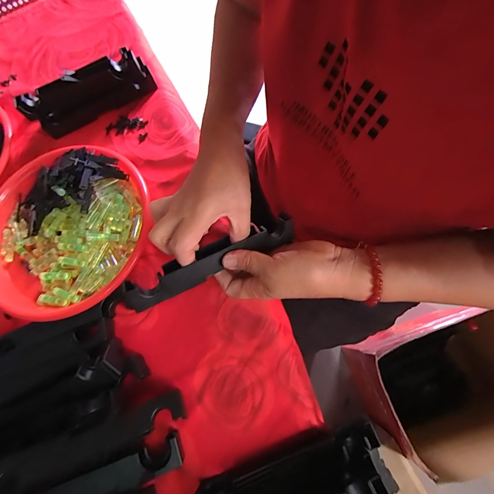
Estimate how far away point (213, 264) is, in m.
0.299
